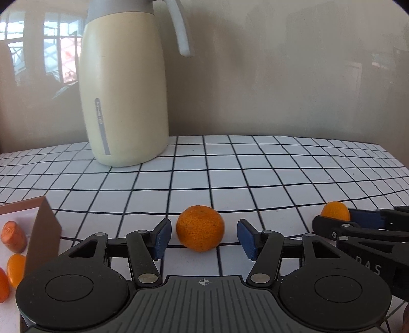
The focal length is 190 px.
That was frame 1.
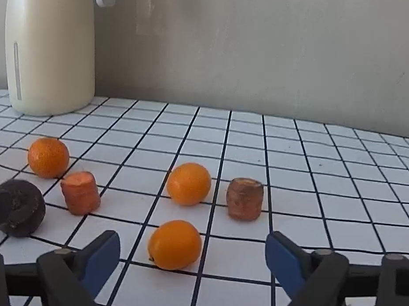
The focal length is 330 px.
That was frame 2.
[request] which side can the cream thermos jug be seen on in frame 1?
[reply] left
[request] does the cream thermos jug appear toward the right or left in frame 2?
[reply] left
